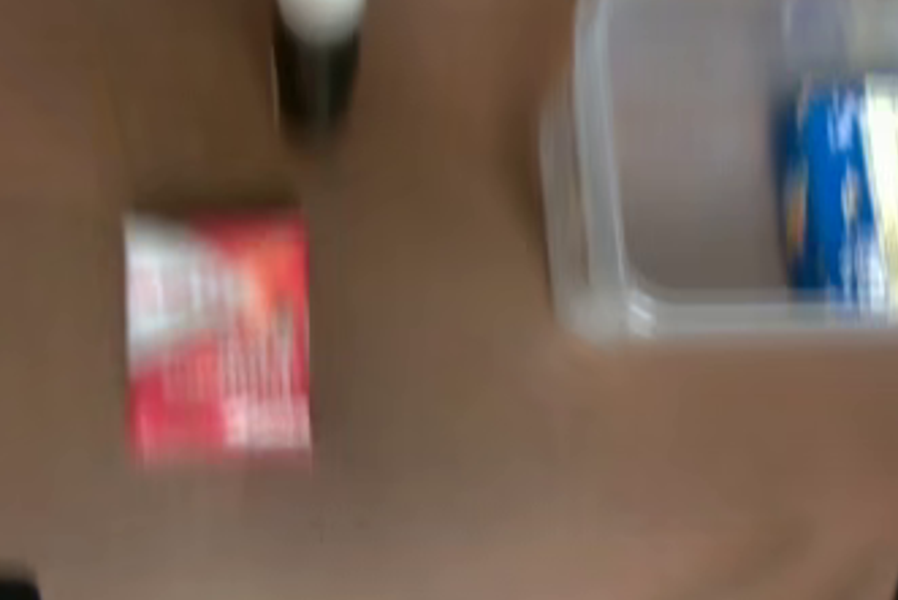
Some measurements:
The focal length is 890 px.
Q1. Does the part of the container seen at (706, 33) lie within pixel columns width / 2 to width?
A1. yes

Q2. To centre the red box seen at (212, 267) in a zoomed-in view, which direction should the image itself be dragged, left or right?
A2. right

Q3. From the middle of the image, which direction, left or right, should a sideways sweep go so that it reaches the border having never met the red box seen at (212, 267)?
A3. right

